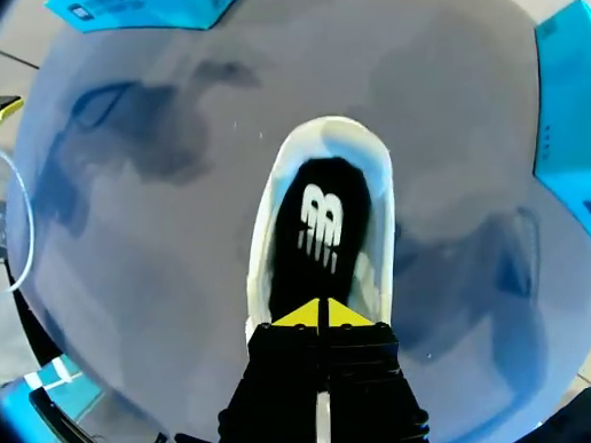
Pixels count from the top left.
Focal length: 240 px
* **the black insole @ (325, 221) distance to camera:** 16.0 centimeters
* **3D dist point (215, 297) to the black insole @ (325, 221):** 13.7 centimeters
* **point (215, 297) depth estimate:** 22.0 centimeters
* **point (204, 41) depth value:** 19.3 centimeters
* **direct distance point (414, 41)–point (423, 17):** 4.8 centimeters
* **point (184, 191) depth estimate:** 21.1 centimeters
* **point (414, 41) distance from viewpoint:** 17.5 centimeters
